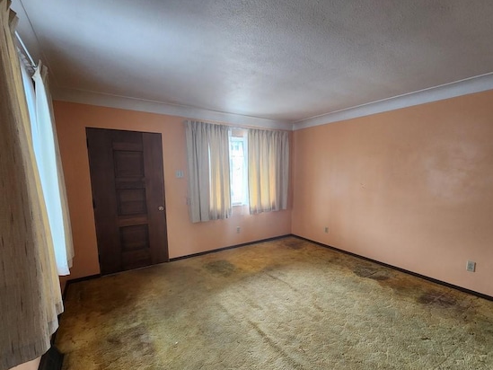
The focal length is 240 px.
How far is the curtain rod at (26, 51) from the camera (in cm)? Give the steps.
Edges: (14, 33), (35, 69)
Actual size ≈ 32.0 cm
Size in the image = √((35 - 14)² + (69 - 33)²) = 42 px
Distance = focal length · actual size / size in the image = 240 · 32.0 / 42 = 182.9 cm
